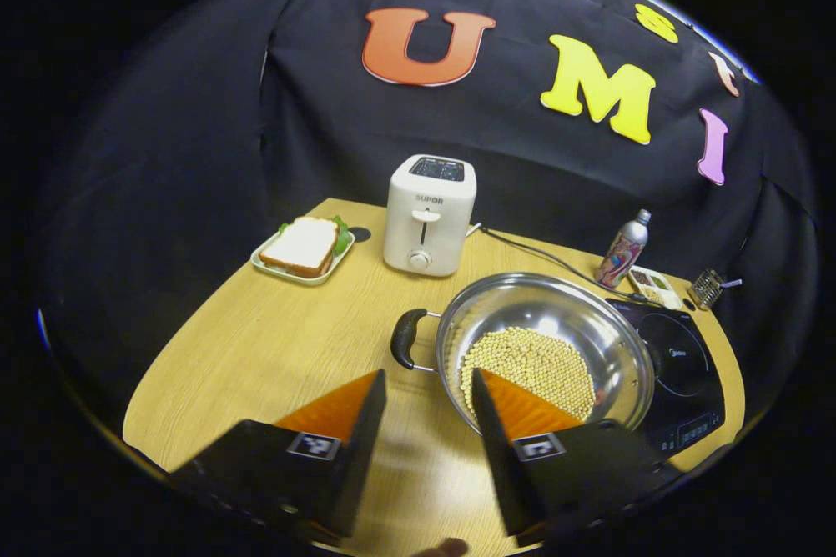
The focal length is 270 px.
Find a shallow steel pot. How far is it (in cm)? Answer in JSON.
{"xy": [532, 301], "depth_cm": 32.3}
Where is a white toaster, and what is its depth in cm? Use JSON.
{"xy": [432, 180], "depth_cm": 34.6}
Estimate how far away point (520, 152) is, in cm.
56.1
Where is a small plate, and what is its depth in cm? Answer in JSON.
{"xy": [261, 266], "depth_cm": 32.2}
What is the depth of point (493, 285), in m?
0.30
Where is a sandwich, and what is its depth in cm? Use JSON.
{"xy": [299, 253], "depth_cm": 33.7}
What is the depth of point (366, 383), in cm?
12.6
